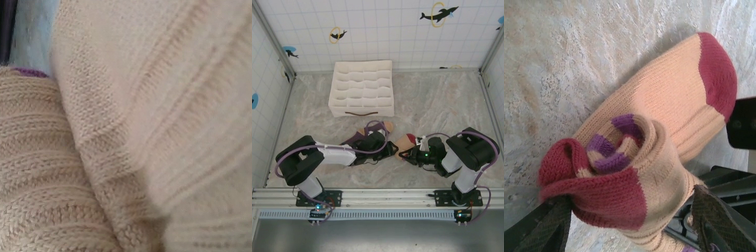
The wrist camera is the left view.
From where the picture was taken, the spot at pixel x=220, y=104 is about 6.1 cm away.
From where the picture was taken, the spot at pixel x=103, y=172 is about 8.6 cm away.
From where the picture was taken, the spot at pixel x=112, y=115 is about 8.7 cm away.
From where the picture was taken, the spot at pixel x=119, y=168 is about 8.5 cm away.
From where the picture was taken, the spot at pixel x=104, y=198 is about 8.4 cm away.
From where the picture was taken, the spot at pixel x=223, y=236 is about 6.3 cm away.
